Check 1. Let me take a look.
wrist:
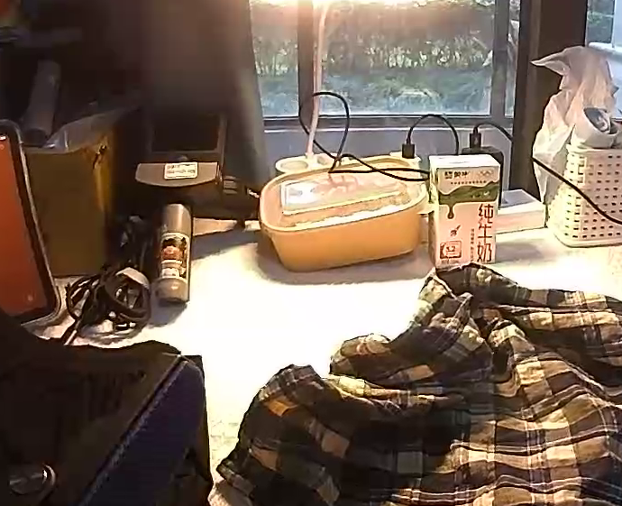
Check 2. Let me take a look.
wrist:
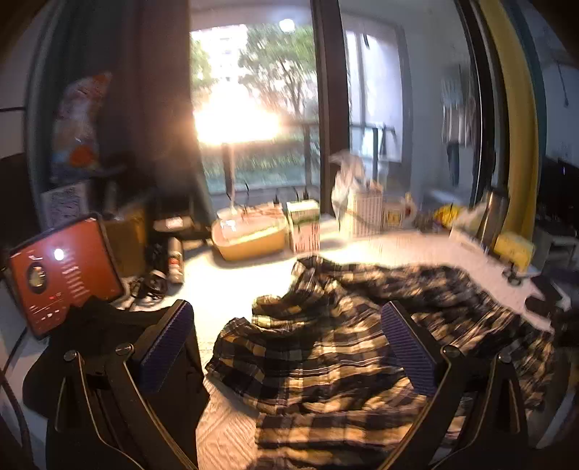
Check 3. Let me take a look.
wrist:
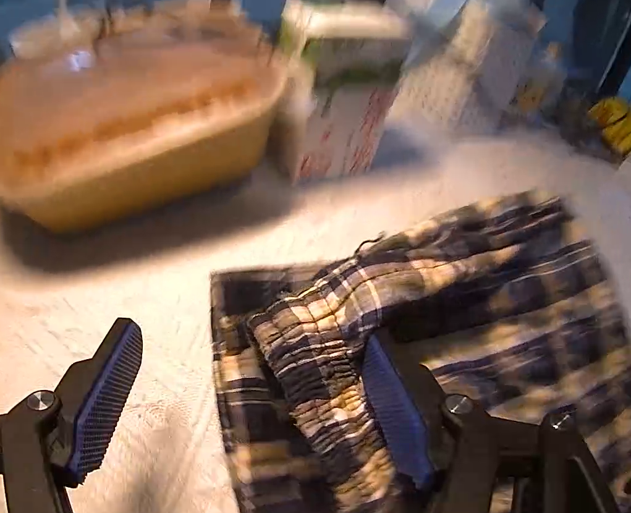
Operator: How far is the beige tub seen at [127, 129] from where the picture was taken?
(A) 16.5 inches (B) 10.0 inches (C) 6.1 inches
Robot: C
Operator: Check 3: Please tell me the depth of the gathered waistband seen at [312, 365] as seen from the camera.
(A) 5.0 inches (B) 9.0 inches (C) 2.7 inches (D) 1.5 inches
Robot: A
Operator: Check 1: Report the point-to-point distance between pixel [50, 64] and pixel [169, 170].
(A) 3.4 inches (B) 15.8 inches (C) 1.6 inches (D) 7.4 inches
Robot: D
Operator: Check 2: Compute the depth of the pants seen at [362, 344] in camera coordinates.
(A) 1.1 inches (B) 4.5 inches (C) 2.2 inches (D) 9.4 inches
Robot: D
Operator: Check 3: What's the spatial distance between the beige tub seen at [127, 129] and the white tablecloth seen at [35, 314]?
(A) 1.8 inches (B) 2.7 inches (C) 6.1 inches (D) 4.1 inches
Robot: D
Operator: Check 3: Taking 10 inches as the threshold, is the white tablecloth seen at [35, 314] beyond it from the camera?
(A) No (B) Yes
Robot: A
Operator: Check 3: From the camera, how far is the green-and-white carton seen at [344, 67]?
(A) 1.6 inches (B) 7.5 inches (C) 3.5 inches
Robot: B
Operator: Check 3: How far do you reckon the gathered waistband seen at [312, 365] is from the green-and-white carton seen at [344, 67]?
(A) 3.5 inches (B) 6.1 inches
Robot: B
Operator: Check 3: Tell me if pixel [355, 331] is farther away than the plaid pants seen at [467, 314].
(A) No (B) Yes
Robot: A
